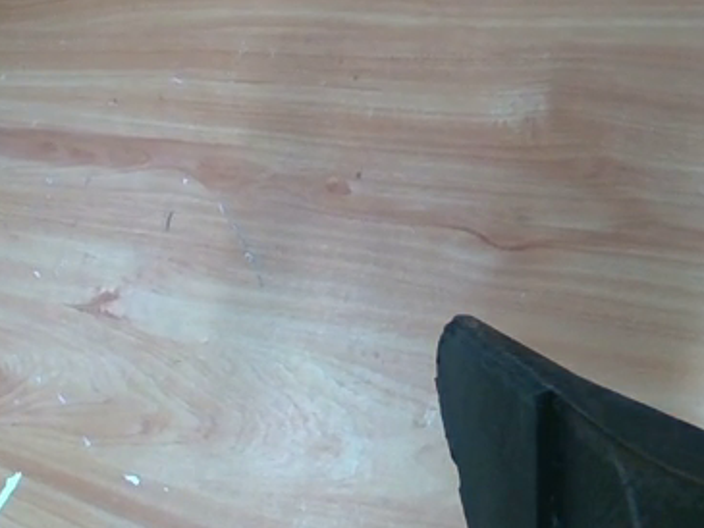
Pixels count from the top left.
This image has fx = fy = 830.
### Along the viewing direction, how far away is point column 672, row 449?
88 millimetres

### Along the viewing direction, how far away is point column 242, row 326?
309 millimetres

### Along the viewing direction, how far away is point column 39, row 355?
341 millimetres

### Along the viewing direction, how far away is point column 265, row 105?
308 millimetres

